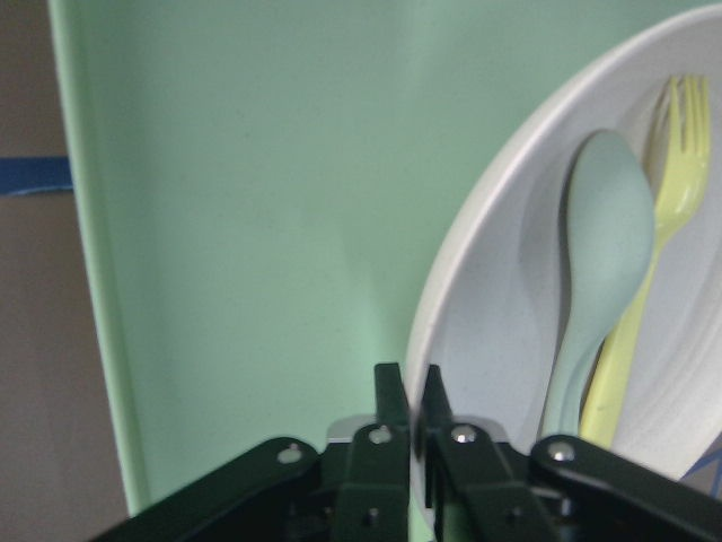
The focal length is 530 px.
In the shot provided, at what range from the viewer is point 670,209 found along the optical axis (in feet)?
0.634

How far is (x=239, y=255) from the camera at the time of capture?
0.562 feet

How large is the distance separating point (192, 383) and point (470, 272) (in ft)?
0.325

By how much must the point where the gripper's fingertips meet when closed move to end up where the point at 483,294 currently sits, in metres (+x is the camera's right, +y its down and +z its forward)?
(0.028, -0.030, 0.024)

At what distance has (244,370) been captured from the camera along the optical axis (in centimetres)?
18.2

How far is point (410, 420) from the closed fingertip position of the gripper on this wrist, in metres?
0.038

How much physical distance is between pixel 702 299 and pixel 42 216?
256mm

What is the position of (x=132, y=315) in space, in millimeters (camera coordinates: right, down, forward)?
(-71, 14, 159)

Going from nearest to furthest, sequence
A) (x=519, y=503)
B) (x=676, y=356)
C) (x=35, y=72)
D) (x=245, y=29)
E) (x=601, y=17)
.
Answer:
(x=519, y=503) < (x=35, y=72) < (x=245, y=29) < (x=601, y=17) < (x=676, y=356)

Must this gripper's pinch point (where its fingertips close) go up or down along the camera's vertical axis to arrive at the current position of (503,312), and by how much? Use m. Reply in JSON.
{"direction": "up", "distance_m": 0.023}

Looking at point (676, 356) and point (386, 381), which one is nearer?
point (386, 381)

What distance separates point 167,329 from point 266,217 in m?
0.047

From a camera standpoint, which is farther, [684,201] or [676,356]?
[676,356]

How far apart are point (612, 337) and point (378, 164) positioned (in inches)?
4.67

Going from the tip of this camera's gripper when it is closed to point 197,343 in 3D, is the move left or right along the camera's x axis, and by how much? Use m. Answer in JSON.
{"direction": "left", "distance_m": 0.067}

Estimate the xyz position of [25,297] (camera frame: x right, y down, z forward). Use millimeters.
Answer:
(-96, 8, 146)

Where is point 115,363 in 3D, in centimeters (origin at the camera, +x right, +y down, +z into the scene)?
(-7.8, 2.9, 16.1)

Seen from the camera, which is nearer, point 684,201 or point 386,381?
point 386,381

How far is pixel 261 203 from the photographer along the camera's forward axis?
0.171 m

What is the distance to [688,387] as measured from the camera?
0.247 metres

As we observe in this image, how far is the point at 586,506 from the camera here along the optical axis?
9.8 centimetres

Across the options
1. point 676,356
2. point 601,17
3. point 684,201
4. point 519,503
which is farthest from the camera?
point 676,356

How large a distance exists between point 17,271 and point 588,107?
0.579ft

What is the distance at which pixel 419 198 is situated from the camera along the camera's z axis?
0.200 metres

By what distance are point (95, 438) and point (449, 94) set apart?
0.551ft

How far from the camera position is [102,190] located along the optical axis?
0.147 metres

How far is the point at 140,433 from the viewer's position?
16.9cm
